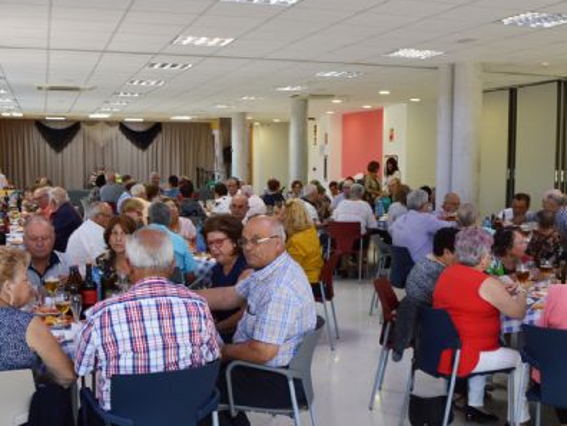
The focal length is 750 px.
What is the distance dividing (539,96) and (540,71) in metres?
2.42

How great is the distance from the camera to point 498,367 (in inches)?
166

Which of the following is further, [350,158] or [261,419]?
[350,158]

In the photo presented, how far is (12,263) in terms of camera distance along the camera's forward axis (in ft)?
10.7

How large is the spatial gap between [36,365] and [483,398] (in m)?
2.75

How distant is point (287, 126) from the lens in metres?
29.3

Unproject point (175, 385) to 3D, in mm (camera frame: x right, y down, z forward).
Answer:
(-425, 678, 2962)

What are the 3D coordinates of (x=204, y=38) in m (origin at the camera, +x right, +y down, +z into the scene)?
(-0.93, -2.05, 8.88)

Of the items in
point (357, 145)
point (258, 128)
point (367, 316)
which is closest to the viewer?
point (367, 316)

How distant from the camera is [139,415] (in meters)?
3.00

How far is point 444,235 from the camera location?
471 cm

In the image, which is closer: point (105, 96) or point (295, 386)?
point (295, 386)

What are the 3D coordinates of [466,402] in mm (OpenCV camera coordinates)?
(1195, 1237, 4818)

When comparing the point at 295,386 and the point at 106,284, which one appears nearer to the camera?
the point at 295,386

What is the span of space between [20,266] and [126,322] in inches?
23.7

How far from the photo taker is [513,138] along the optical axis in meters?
15.0

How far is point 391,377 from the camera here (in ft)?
18.4

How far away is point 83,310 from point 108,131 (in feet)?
86.0

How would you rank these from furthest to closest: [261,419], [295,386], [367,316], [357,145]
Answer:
1. [357,145]
2. [367,316]
3. [261,419]
4. [295,386]

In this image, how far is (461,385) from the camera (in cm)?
488

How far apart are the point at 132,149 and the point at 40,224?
25425mm

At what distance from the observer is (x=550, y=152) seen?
13909 millimetres

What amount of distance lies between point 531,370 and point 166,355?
211 cm
